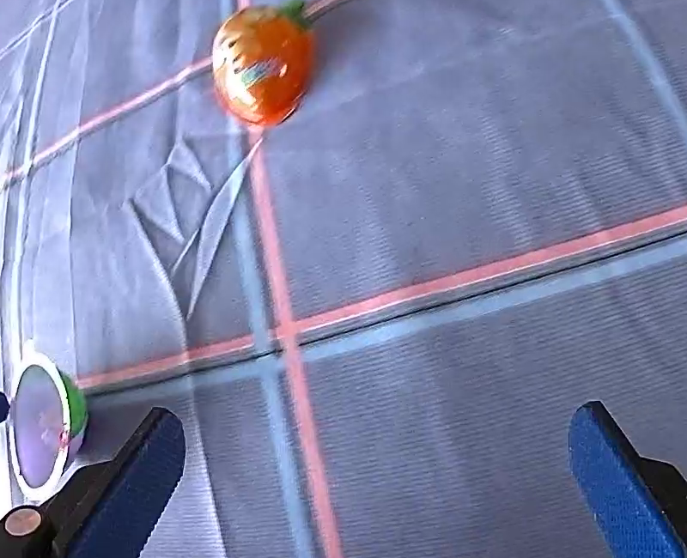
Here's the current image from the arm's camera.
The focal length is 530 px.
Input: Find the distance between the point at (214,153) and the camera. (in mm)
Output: 230
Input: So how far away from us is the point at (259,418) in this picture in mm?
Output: 189
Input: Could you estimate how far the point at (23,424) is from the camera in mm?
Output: 217
